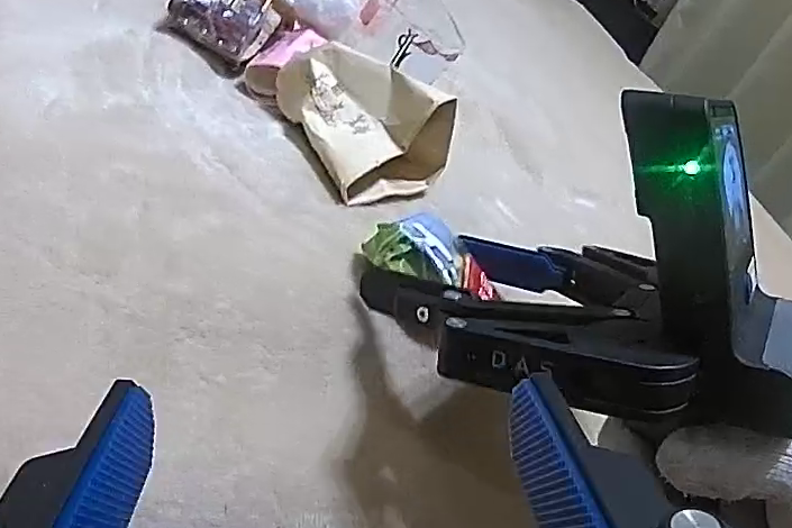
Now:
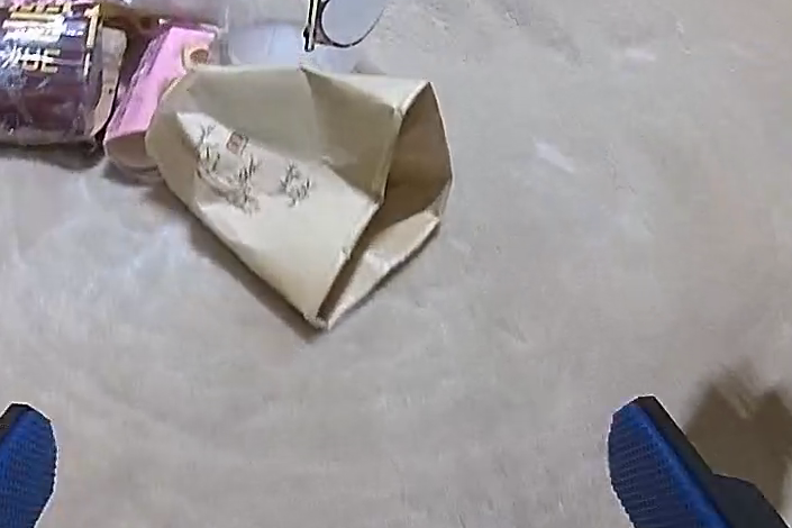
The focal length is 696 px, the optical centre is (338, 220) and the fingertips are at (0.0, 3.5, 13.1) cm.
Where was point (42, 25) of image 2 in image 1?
out of view
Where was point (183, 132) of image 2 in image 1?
[310, 69]
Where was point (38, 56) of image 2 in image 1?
out of view
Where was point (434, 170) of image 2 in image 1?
[435, 158]
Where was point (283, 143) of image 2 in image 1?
[362, 101]
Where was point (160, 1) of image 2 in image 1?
[310, 10]
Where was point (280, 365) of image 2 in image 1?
[318, 202]
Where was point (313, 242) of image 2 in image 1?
[359, 152]
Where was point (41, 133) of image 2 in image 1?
[214, 39]
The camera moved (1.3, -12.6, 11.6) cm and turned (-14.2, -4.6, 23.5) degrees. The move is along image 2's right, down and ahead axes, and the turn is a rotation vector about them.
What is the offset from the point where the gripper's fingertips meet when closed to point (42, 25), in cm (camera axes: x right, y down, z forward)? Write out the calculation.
Same point in image 1: out of view, so can't triangulate
Estimated depth ≈ 23.7 cm
Right of the camera ≈ -11.1 cm
Down from the camera ≈ -7.3 cm
From the fingertips = (right, down, depth) − fingertips = (-11.1, -7.3, 23.7) − (0.0, 3.5, 13.1) = (-11.1, -10.8, 10.6) cm
Between the fingers? no
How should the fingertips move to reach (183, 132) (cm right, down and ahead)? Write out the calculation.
Same point in image 1: (310, 69)
Lens distortion: small
Corrected for the turn = (310, 69) rotated by (14.2, 4.6, -23.5) degrees = (265, -105)
Disparity in y = -105 − 132 = -237 px
Pixels from centre = -105 − 220 = -325 px
Depth = (focal length × move down − pixels from centre × move ahead) ÷ disparity = (696 × (-12.6) − (-325) × 11.6) ÷ (-237) = (-8769.6 − (-3770)) ÷ (-237) = -4999.6 ÷ (-237) = 21.1 cm
Right of the camera = (x − centre x) × depth ÷ focal length = (183 − 338) × 21.1 ÷ 696 = -4.7 cm
Down from the camera = (y − centre y) × depth ÷ focal length = (132 − 220) × 21.1 ÷ 696 = -2.7 cm
From the fingertips = (right, down, depth) − fingertips = (-4.7, -2.7, 21.1) − (0.0, 3.5, 13.1) = (-4.7, -6.2, 8.0) cm
Between the fingers? no
